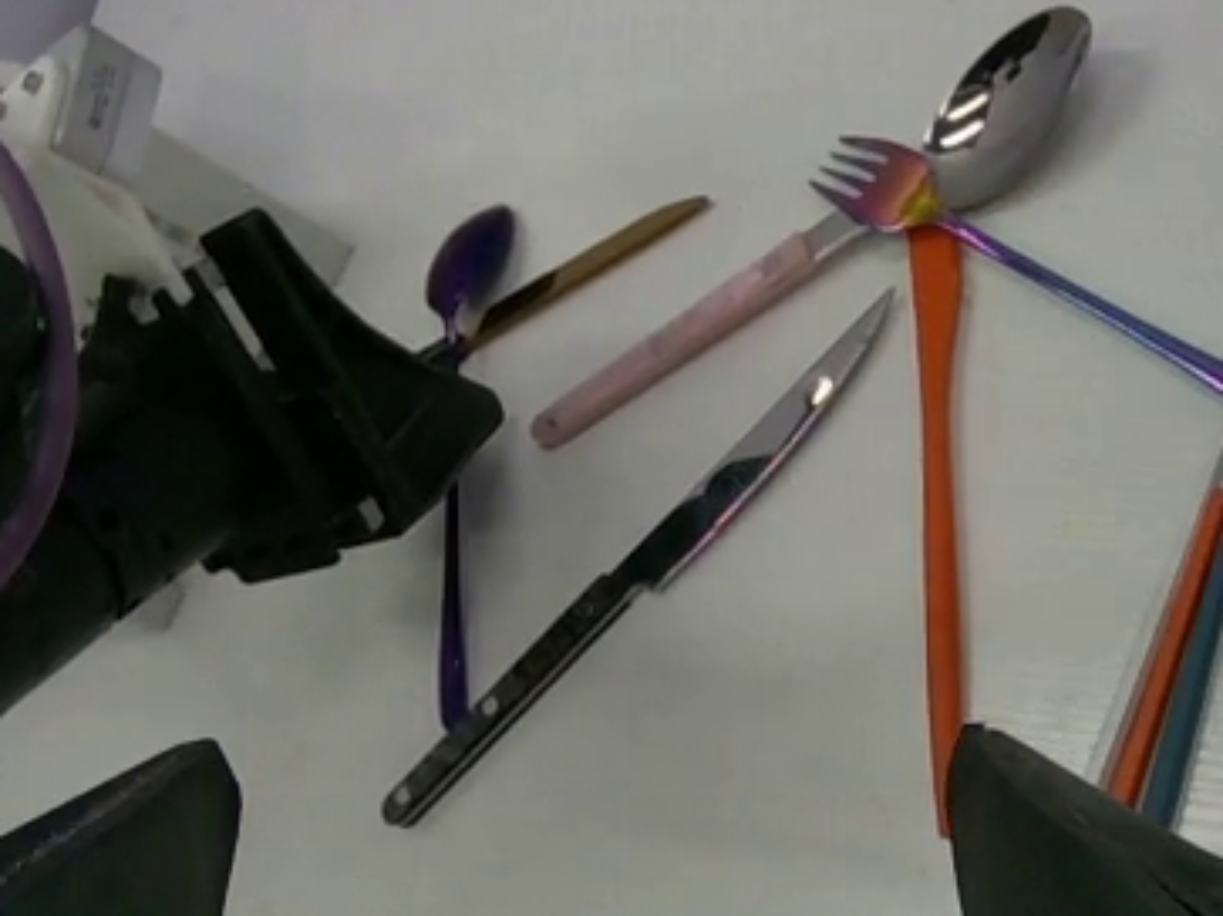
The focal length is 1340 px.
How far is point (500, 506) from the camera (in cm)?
45.9
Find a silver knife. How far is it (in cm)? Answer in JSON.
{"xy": [759, 452], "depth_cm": 38.8}
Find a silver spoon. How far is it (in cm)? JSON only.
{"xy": [992, 126], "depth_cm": 34.6}
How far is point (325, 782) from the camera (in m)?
0.477
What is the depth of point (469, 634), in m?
0.451
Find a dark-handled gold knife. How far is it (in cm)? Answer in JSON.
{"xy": [641, 234], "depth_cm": 44.8}
